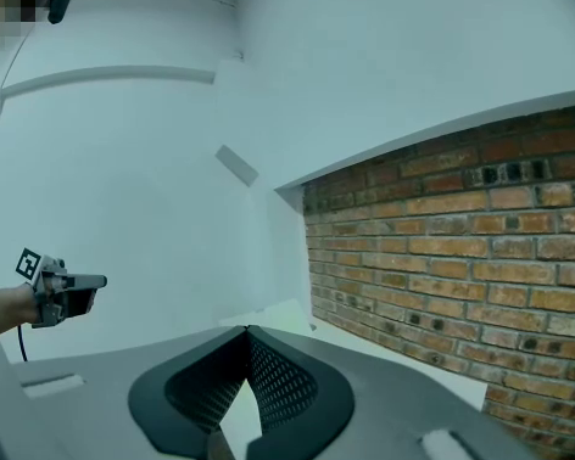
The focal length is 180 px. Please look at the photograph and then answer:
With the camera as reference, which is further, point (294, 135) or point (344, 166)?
point (294, 135)

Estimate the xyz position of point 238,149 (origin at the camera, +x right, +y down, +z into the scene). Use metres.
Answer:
(-0.211, -0.367, 0.767)

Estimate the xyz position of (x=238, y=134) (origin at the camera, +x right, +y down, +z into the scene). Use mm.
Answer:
(-212, -442, 769)

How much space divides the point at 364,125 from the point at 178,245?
83.7 centimetres

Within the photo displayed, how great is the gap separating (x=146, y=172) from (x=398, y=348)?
1256 millimetres

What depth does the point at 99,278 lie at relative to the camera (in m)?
0.234

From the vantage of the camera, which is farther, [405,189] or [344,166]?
[344,166]

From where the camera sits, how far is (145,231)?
0.658 metres

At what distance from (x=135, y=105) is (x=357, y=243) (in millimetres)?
1222

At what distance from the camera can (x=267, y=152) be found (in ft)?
2.780

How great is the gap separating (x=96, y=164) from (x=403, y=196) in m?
1.222

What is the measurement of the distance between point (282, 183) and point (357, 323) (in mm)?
672

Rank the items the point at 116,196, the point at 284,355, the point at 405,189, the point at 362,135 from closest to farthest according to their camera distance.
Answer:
the point at 284,355, the point at 362,135, the point at 405,189, the point at 116,196

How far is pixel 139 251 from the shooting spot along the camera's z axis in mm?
637

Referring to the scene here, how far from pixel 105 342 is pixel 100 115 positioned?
111.8 cm

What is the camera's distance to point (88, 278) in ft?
0.707

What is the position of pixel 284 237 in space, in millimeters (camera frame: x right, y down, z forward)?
(-14, 37, 881)

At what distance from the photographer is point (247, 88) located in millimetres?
805

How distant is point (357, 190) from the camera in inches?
26.82

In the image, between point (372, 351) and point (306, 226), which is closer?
point (372, 351)

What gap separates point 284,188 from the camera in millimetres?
860

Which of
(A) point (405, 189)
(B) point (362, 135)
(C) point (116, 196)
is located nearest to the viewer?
(B) point (362, 135)

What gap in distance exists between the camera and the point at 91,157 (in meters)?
0.517
